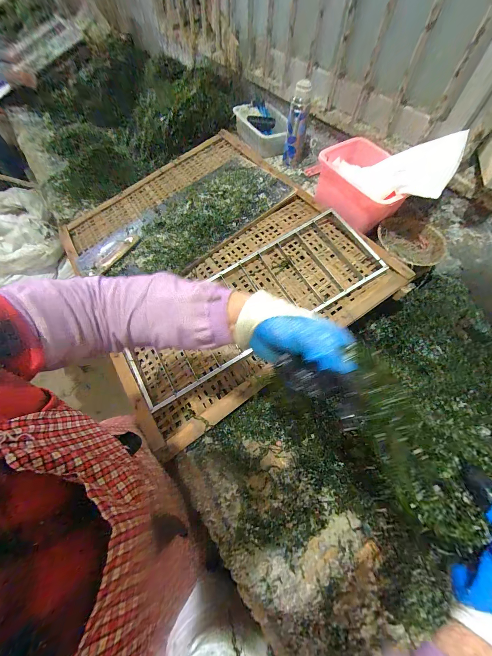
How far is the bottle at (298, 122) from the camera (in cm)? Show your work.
Opposite edges: (304, 78), (291, 165)
Actual size ~ 30.6 cm
Size in the image = sqrt((304 - 291)**2 + (165 - 78)**2) = 88 px
Focal length ~ 250 px
Distance = focal length * actual size / size in the image = 250 * 30.6 / 88 = 86.9 cm
